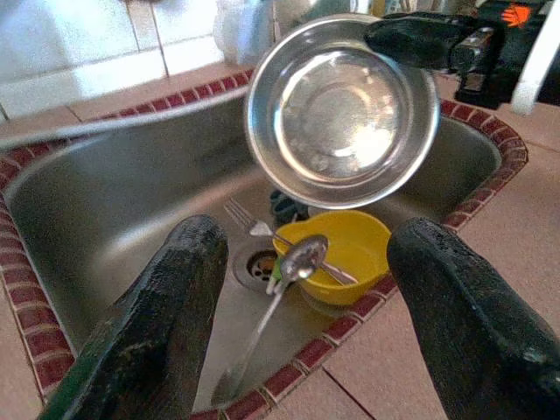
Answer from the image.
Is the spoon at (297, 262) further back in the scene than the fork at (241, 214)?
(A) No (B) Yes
A
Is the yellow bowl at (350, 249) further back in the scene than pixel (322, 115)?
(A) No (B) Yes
B
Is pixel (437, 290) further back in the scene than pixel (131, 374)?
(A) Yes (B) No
A
